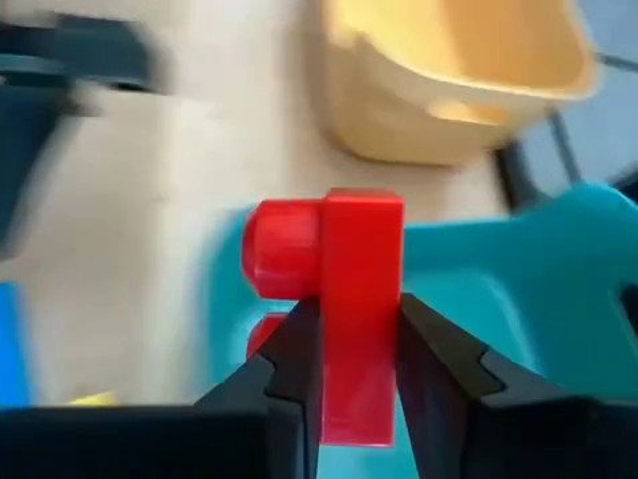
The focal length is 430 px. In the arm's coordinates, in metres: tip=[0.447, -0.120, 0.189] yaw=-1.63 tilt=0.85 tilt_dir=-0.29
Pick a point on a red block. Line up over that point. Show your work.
Red block: pixel (323, 245)
Going straight down, the gripper lands at: (352, 314)
Error right in the picture ≈ -0.012 m
Error up in the picture ≈ 0.010 m
Picture right, in the arm's axes = (cos(yaw), sin(yaw)) = (cos(-1.63), sin(-1.63)) = (-0.059, -0.998)
Picture up, in the arm's axes = (-sin(yaw), cos(yaw)) = (0.998, -0.059)
Move = error right × picture right + error up × picture up = -0.012 × (-0.059, -0.998) + 0.010 × (0.998, -0.059) = (0.011, 0.011) m
New position = tip + move = (0.447, -0.120) + (0.011, 0.011) = (0.458, -0.109) m
Distance to move = √(0.011² + 0.011²) = 0.016 m
Already lined up (within 0.02 m)? 0.016 < 0.02, so yes
